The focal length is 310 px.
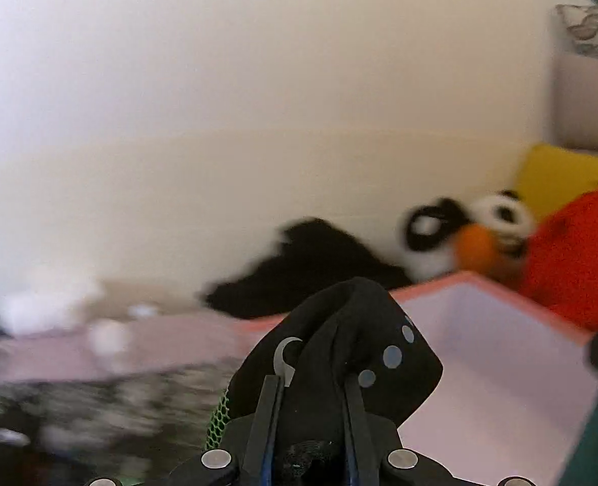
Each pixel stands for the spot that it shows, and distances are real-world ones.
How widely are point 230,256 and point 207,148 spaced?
213 mm

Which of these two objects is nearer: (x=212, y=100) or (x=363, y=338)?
(x=363, y=338)

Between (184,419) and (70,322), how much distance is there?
320 mm

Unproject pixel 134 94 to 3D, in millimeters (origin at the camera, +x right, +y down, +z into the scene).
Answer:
(-292, -273, 510)

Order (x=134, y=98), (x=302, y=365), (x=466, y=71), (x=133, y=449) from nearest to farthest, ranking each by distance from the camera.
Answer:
(x=302, y=365), (x=133, y=449), (x=134, y=98), (x=466, y=71)

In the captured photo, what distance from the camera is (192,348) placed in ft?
1.471

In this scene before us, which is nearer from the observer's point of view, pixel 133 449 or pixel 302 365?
pixel 302 365

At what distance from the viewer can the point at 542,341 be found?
0.319m

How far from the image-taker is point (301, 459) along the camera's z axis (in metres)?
0.078

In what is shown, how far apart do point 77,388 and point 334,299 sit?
1.381ft

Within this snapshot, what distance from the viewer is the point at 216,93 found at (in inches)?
21.68

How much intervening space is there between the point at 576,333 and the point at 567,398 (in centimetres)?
8.7

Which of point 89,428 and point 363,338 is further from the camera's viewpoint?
point 89,428

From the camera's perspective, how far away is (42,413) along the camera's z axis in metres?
0.290

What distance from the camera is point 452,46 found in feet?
2.056

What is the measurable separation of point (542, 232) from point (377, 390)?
509 mm

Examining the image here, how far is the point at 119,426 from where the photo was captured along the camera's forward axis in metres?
0.299

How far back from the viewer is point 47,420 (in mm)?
275

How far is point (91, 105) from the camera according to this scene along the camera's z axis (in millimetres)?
492

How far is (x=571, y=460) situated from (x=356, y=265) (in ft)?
1.572

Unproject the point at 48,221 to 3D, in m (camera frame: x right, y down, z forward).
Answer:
(-0.488, -0.058, 0.523)

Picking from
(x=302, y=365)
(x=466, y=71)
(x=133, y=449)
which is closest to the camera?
(x=302, y=365)

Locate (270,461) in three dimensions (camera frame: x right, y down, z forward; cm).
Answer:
(-0.7, 5.2, 6.8)
